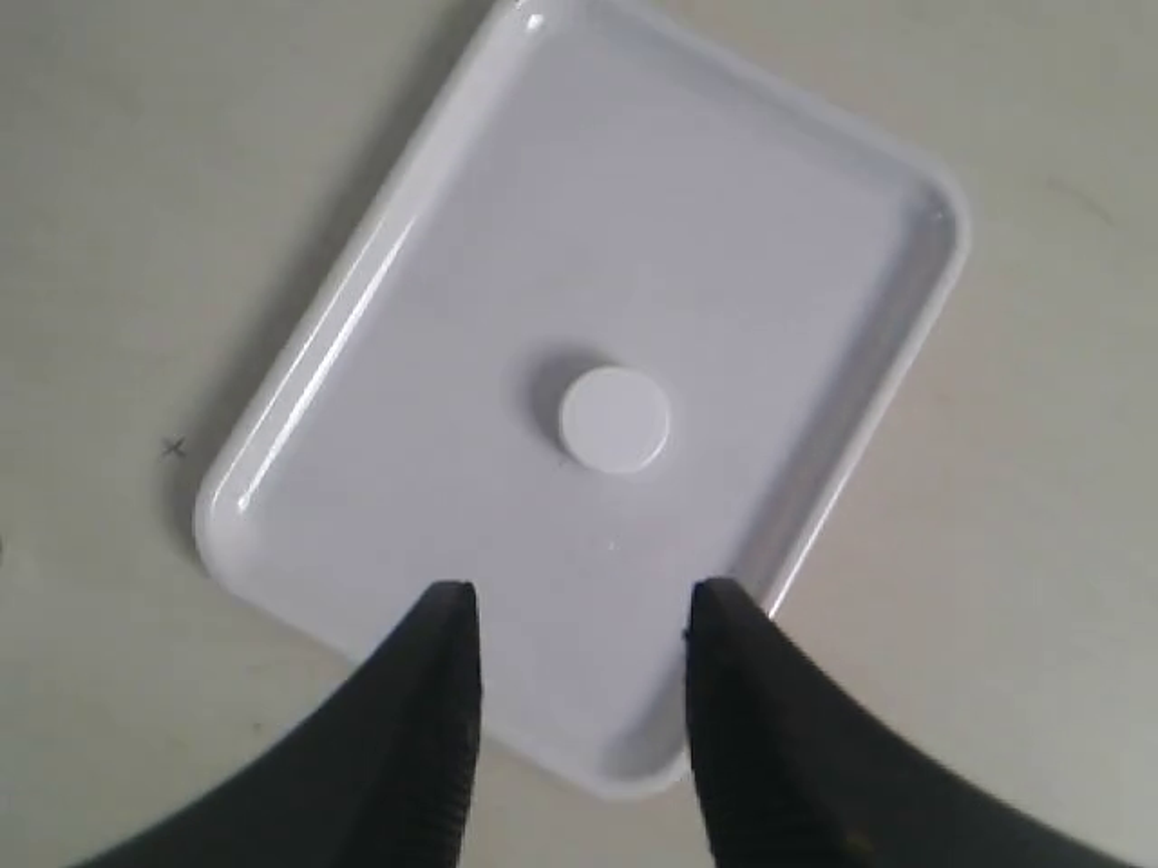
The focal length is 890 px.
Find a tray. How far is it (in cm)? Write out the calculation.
Location: (724, 217)
Endpoints: (323, 232), (826, 516)
Apparent size = √((826 - 323)² + (516 - 232)²) = 578 px
Real size ≈ 21.1 cm
Distance = focal length · real size / apparent size = 890 · 21.1 / 578 = 32.5 cm
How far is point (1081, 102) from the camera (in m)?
0.342
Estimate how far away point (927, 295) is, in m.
0.330
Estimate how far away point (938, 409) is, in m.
0.329
